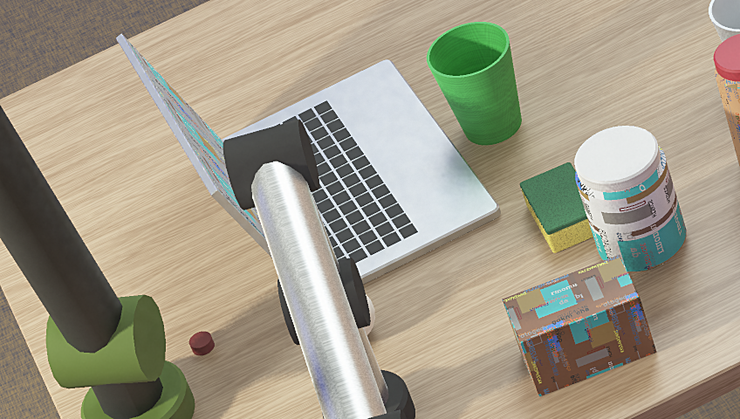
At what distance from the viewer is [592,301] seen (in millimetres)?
2778

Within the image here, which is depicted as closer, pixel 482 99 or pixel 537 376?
pixel 537 376

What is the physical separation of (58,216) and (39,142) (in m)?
0.627

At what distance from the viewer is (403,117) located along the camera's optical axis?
124.48 inches

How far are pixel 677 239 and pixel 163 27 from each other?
794mm

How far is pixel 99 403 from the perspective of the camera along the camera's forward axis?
9.604 ft

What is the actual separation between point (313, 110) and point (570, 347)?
0.550 m

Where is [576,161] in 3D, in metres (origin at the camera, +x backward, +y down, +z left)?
(-2.860, -0.047, -0.198)

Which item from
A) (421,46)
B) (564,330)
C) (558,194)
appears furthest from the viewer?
(421,46)

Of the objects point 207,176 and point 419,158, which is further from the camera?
point 419,158

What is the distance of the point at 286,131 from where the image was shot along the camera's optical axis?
103.43 inches

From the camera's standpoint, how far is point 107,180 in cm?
324.5

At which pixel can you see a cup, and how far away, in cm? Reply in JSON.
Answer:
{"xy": [478, 80], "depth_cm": 303.5}

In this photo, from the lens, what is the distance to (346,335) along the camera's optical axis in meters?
2.476

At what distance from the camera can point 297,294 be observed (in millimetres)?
2517

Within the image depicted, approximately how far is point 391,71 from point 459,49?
0.461 ft

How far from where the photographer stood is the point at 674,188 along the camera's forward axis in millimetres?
2976

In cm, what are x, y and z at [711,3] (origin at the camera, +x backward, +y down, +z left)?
(-304.0, -21.1, -34.9)

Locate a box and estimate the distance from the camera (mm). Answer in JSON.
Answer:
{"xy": [579, 325], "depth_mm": 2769}
